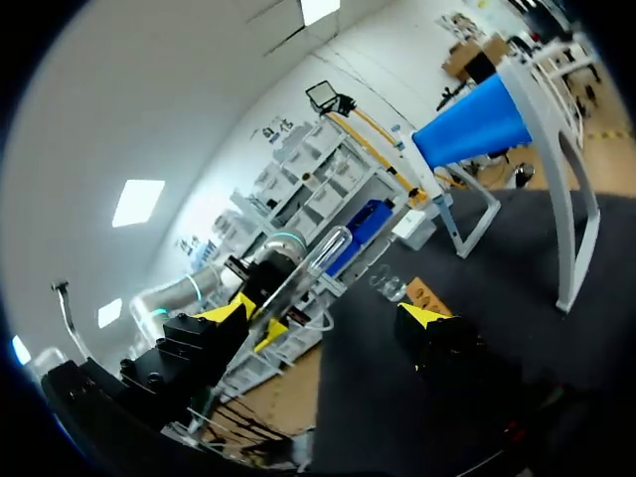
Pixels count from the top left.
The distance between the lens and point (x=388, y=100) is 218 centimeters.
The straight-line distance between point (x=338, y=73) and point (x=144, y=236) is 341 centimeters.
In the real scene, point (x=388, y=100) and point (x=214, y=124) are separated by 213 centimeters, point to point.
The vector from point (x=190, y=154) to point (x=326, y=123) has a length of 161 centimeters.
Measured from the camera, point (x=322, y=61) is 211 centimeters away.
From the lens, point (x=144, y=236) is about 213 centimeters away.
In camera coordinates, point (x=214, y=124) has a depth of 196 centimeters.
